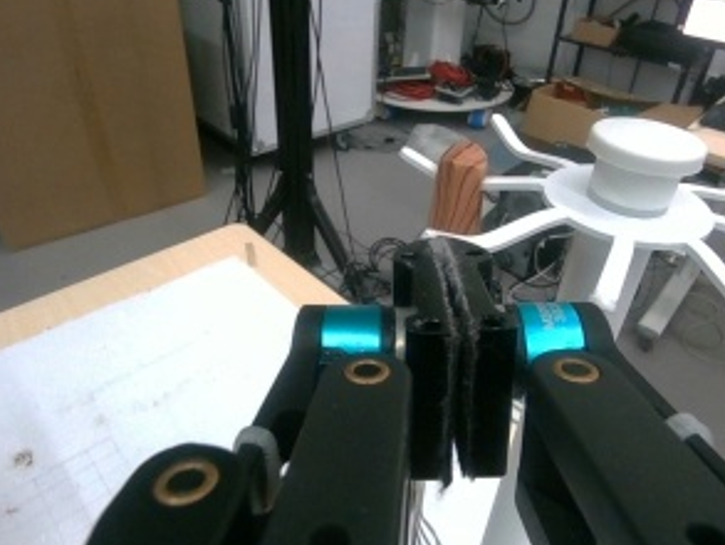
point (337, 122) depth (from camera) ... 262.8 centimeters
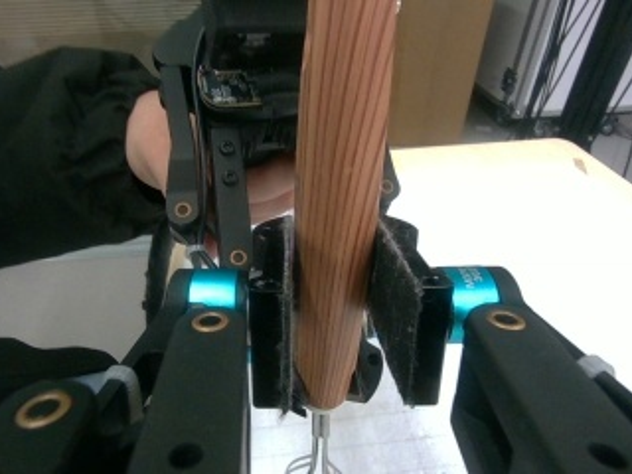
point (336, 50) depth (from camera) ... 7.1 centimeters
